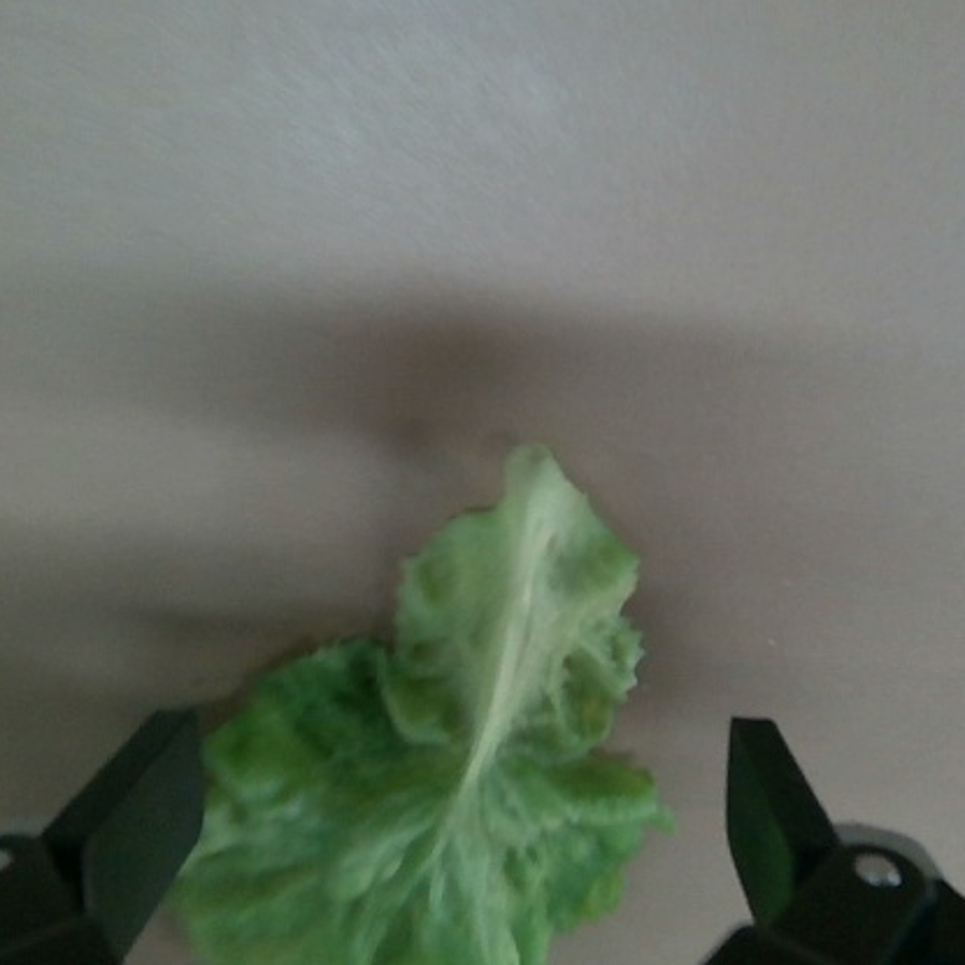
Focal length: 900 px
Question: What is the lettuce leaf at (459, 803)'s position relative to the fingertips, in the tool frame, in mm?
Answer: left: 6mm; down: 40mm; forward: 46mm

